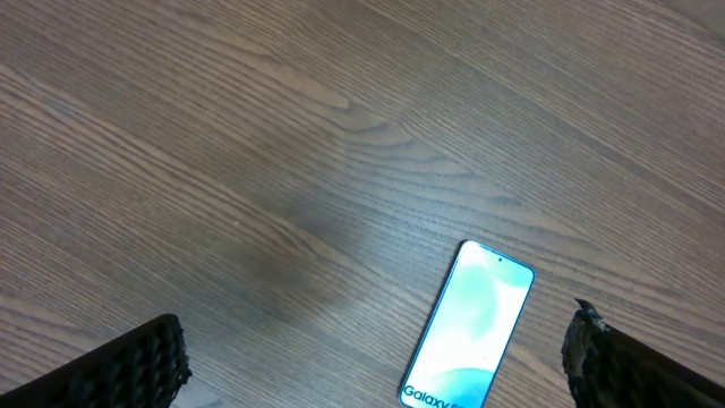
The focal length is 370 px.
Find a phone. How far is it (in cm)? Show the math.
Location: (484, 294)
Edge pixels: (430, 319), (504, 351)
Size in the image = sqrt((504 - 430)^2 + (351 - 319)^2) = 81 px
True size: about 7.5 cm
Distance = focal length * true size / size in the image = 370 * 7.5 / 81 = 34.3 cm
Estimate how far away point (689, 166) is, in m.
0.369
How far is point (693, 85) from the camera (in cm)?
37.3
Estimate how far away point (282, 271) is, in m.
0.325
